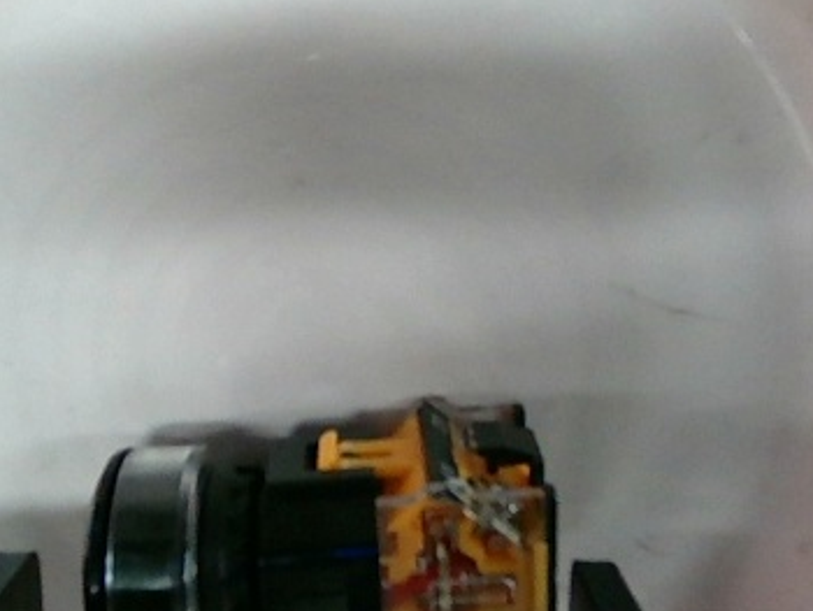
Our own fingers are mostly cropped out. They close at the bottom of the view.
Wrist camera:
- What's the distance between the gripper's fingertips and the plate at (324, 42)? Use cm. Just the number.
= 9.6
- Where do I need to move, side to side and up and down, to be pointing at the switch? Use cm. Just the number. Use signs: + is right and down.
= (0.5, -2.0)
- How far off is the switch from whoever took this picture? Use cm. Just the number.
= 12.4
